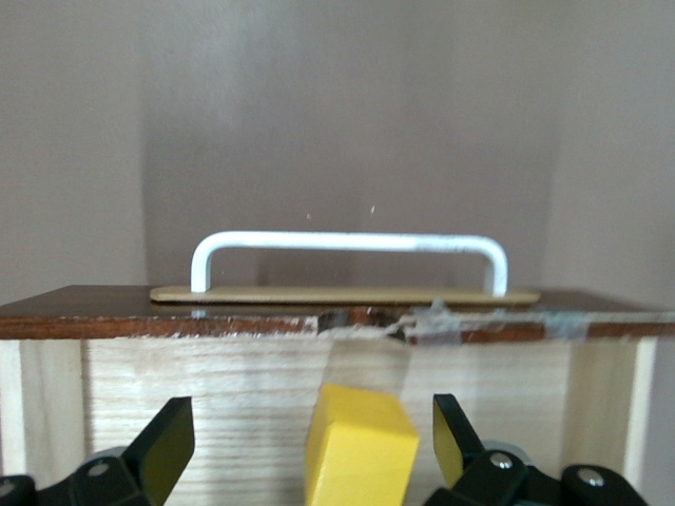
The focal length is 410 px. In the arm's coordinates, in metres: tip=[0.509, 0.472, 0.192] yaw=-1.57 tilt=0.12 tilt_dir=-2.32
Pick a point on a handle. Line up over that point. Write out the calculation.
Handle: pixel (349, 241)
Spot straight below the gripper: (306, 280)
Offset right in the picture ≈ 0.021 m
Offset up in the picture ≈ 0.056 m
Picture right, in the arm's axes = (cos(yaw), sin(yaw)) = (cos(-1.57), sin(-1.57)) = (0.001, -1.000)
Picture up, in the arm's axes = (-sin(yaw), cos(yaw)) = (1.000, 0.001)
Move = offset right × picture right + offset up × picture up = 0.021 × (0.001, -1.000) + 0.056 × (1.000, 0.001) = (0.056, -0.021) m
Target = tip + move = (0.509, 0.472) + (0.056, -0.021) = (0.565, 0.451) m
Distance to move = √(0.056² + (-0.021)²) = 0.060 m
Already lined up (within 0.02 m)? 0.060 ≥ 0.02, so no
